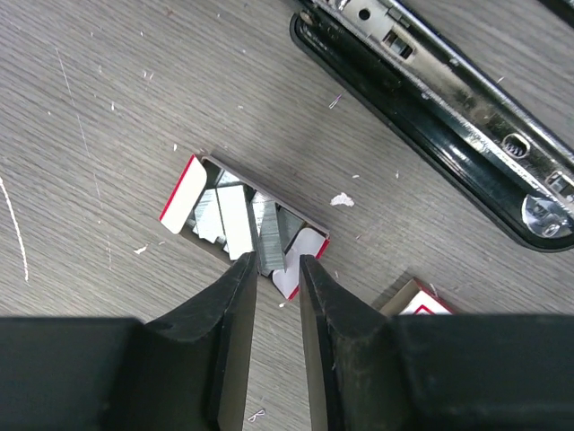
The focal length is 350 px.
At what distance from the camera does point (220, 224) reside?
0.535 feet

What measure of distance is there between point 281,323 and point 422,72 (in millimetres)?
134

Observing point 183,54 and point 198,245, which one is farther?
point 198,245

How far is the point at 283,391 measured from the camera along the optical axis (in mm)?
198

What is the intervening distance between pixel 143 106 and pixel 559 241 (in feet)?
0.643

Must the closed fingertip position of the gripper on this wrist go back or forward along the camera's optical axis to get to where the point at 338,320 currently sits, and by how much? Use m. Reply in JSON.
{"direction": "back", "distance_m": 0.070}

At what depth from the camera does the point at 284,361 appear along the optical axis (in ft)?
0.633

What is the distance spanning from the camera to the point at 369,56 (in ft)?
0.407

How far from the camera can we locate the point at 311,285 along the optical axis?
106 millimetres

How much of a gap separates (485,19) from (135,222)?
7.13 inches

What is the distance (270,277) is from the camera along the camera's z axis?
0.180m

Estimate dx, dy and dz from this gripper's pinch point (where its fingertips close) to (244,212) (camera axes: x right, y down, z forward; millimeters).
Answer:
(-15, -21, 10)

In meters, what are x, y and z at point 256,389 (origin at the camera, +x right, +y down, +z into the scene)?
(-0.015, 0.096, 0.200)

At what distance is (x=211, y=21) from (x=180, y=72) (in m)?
0.025

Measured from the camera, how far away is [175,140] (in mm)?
166

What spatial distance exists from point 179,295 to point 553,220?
179mm

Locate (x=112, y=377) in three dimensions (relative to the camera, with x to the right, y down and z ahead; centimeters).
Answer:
(-1.6, 1.5, 3.3)

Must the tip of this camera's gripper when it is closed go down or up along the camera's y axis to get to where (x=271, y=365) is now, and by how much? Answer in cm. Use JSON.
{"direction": "down", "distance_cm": 6.3}

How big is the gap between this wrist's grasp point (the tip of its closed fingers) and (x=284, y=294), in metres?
0.031

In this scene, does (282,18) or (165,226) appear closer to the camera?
(282,18)

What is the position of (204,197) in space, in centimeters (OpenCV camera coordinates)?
(-3.5, -1.0, 16.1)

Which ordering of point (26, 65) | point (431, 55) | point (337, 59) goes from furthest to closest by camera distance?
1. point (26, 65)
2. point (337, 59)
3. point (431, 55)

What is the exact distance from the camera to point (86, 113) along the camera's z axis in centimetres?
16.7

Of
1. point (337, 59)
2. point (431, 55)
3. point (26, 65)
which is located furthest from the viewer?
point (26, 65)

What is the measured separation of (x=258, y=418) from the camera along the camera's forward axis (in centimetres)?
20.5

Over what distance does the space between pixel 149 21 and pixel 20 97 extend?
0.247 ft

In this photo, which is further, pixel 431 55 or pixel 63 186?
pixel 63 186
